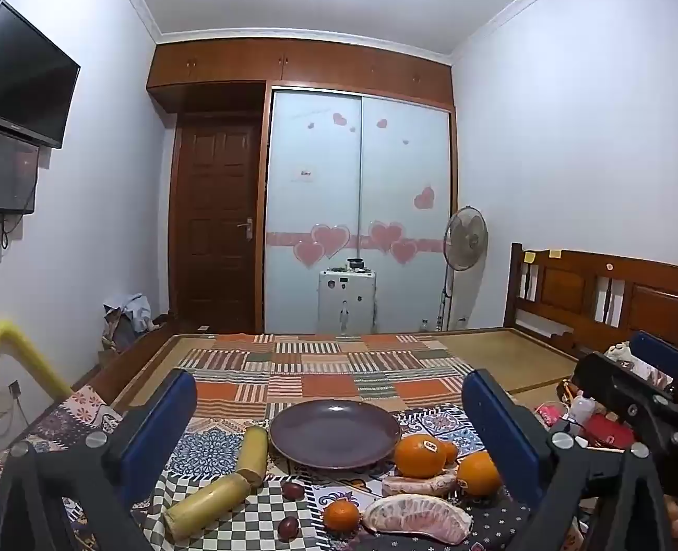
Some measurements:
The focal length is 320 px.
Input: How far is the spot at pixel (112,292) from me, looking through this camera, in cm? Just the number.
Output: 174.7
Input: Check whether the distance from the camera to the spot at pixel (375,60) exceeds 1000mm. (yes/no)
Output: Yes.
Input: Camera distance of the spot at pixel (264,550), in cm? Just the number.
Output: 22.0
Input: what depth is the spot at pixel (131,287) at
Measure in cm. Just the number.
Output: 206.8
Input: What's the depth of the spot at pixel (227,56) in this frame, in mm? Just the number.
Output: 1984
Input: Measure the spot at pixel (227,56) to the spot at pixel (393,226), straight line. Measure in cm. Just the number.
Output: 191.9
